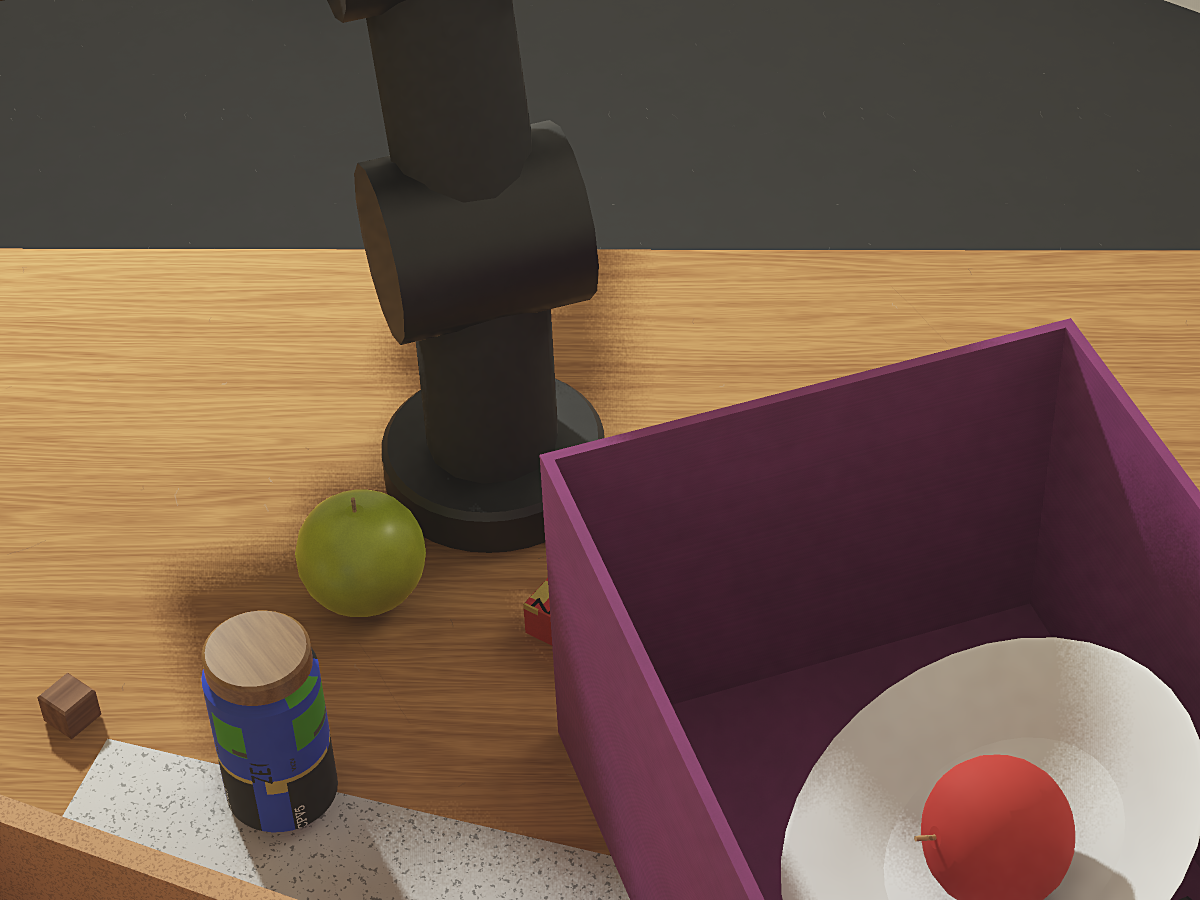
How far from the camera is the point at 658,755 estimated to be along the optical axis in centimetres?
117.2

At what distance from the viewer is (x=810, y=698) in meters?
1.43

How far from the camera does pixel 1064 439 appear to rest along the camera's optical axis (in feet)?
4.48

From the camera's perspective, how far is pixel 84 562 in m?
1.53

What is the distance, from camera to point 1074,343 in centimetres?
132.2

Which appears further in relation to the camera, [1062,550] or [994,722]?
[1062,550]

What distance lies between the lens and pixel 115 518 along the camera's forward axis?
61.38 inches

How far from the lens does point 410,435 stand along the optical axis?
1.55m

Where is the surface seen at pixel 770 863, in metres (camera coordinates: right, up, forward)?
(0.092, -0.224, 1.346)

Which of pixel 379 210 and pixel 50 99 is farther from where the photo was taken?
pixel 50 99

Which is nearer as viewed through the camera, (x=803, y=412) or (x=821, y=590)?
(x=803, y=412)

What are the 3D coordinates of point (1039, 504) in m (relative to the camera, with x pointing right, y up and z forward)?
(0.251, -0.031, 1.419)

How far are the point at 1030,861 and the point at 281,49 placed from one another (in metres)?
2.42

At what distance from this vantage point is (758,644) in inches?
55.86

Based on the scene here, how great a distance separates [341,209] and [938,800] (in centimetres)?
205.6

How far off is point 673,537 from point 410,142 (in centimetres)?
26.5

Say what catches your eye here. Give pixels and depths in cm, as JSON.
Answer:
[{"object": "jar", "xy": [269, 721], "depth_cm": 130.4}]

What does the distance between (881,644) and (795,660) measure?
0.06 m
